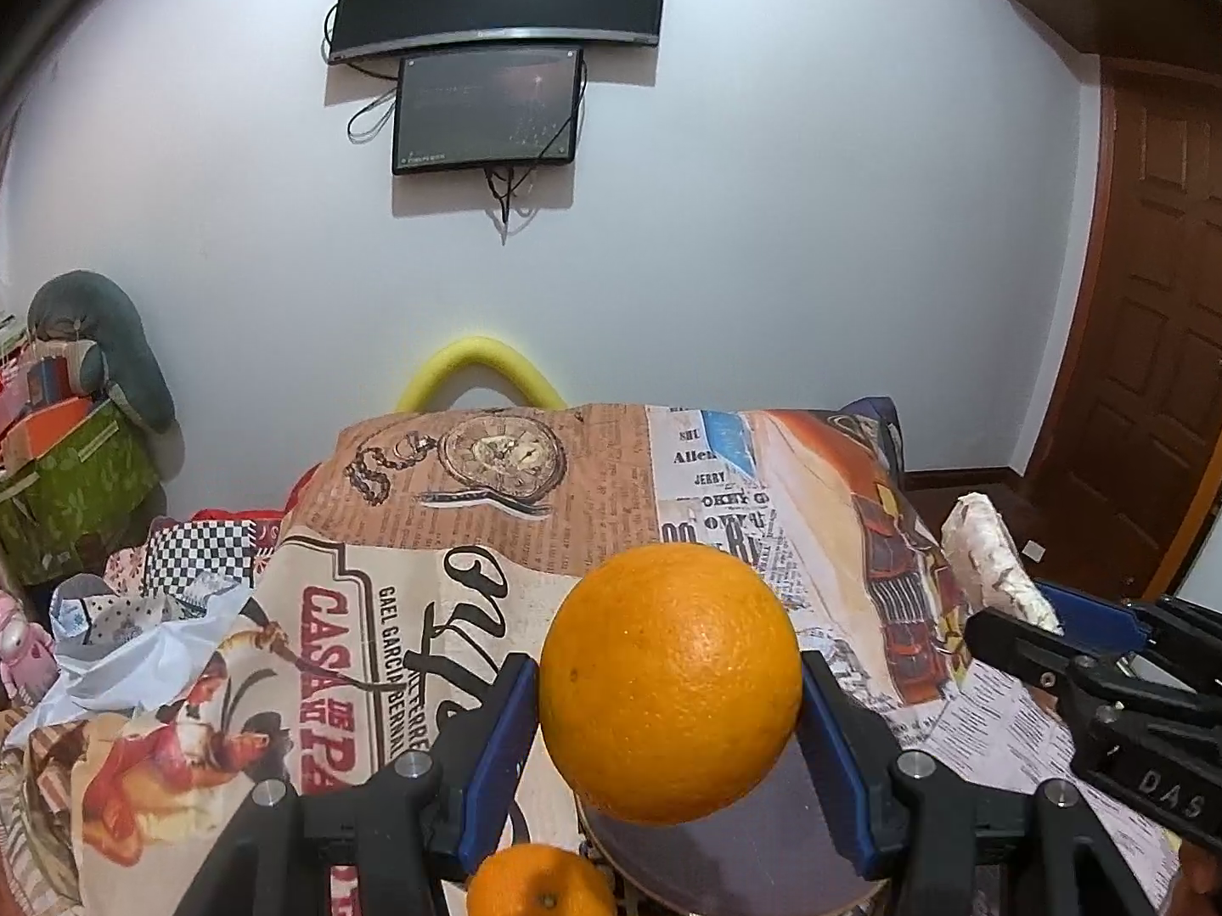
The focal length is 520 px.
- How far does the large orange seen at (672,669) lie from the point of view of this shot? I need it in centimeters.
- It's about 9.0 cm away.
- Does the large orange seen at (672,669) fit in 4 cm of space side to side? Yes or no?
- No
